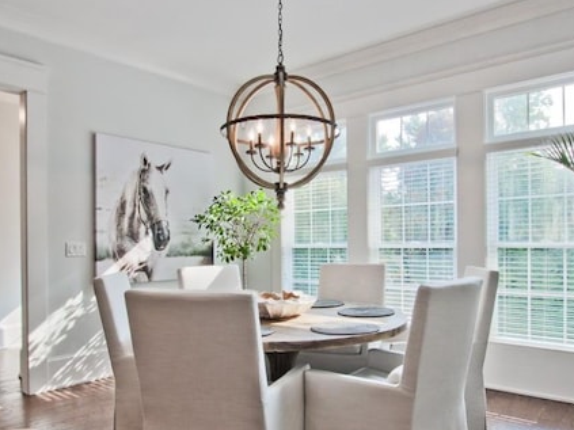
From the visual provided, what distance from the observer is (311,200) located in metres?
4.88

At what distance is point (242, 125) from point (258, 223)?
1121 mm

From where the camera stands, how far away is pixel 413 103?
4070 millimetres

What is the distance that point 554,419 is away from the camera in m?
2.89

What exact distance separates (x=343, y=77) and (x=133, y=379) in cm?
335

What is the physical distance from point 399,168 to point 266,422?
2.94m

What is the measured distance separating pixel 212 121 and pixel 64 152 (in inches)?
65.9

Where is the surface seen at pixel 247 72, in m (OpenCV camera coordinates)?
(-0.40, -1.44, 4.92)

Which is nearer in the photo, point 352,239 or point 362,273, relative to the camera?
point 362,273

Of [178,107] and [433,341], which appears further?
[178,107]

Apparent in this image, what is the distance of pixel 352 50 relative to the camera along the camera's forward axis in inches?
172

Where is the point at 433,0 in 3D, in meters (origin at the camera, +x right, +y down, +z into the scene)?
(1.05, -1.53, 3.46)

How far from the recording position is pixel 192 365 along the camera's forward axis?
5.52 ft

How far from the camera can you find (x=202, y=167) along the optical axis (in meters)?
5.01

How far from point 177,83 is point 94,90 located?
900 millimetres

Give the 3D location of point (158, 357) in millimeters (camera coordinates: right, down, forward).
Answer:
(-473, 525, 1724)

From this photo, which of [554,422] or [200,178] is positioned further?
[200,178]

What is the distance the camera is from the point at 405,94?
4.12 m

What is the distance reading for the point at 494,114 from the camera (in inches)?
145

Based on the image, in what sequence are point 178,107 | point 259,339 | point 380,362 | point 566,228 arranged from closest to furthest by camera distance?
point 259,339 < point 380,362 < point 566,228 < point 178,107

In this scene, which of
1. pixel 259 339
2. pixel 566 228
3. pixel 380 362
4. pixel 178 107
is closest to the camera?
pixel 259 339

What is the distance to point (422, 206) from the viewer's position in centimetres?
401

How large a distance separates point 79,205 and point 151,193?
67cm
